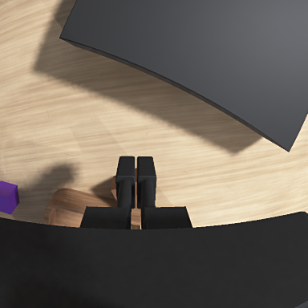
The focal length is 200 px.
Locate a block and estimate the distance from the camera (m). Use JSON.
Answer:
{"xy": [5, 197], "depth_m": 0.160}

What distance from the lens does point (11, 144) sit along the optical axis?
0.164m

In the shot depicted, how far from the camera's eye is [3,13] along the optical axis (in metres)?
0.112

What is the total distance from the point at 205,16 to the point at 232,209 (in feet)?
0.698

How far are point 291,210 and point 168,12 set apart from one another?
31.8 centimetres

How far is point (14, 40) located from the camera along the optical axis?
126mm

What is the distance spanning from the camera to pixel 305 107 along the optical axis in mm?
140

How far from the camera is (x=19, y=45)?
130 mm

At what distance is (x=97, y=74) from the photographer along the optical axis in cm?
15.3

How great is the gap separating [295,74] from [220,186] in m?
0.142

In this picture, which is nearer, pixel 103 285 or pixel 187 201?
pixel 103 285

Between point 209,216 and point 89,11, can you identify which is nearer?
point 89,11

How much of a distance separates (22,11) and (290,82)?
0.806 feet

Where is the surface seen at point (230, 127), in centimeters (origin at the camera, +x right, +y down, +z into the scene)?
(7.8, -2.6, 18.7)

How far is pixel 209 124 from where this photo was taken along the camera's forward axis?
18.2cm

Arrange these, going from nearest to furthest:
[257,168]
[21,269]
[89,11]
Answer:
[21,269], [89,11], [257,168]

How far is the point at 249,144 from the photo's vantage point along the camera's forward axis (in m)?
0.197

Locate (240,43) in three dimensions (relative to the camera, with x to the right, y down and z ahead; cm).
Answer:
(6.3, -7.8, 11.5)
